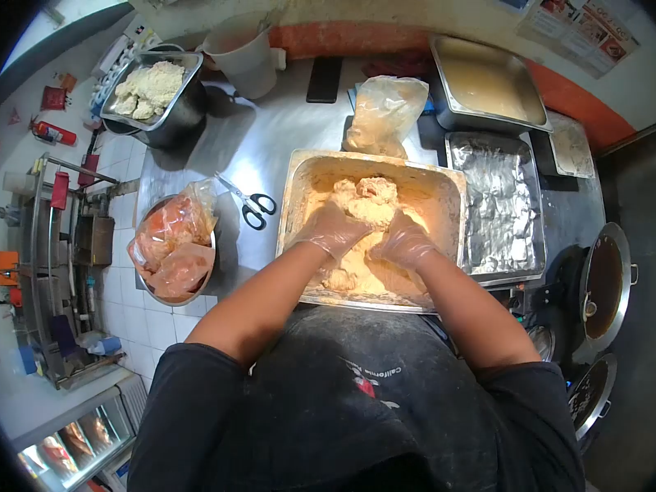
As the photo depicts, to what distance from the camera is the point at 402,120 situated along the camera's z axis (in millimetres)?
451

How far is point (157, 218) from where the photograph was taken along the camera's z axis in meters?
0.453

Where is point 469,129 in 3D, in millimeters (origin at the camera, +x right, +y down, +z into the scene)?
(362, -306, 525)

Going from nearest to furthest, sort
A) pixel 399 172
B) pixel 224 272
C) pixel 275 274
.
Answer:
pixel 275 274 → pixel 399 172 → pixel 224 272

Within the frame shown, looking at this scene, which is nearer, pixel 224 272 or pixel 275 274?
pixel 275 274

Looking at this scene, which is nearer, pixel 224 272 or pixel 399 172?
pixel 399 172

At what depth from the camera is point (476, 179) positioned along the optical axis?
0.544 m

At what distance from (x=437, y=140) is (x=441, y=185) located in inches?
8.24

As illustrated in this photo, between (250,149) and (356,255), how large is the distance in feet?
1.245

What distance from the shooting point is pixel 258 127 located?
0.586 m

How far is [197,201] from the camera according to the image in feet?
1.581

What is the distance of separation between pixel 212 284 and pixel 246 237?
0.149 m

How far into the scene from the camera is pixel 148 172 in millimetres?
590

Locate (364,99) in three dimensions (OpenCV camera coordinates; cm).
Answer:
(7.3, -30.9, 45.8)

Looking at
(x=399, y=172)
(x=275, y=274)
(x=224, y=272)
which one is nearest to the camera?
(x=275, y=274)

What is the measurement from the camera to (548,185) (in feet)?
2.367

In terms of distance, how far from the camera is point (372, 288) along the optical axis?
1.610 feet

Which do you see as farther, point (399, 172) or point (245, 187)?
point (245, 187)

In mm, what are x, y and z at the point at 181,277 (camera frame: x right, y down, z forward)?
(-320, 67, 479)

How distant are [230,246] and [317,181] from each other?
25.4cm

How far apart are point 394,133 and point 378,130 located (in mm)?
37

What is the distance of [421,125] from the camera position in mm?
567

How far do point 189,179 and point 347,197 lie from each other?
0.426 meters
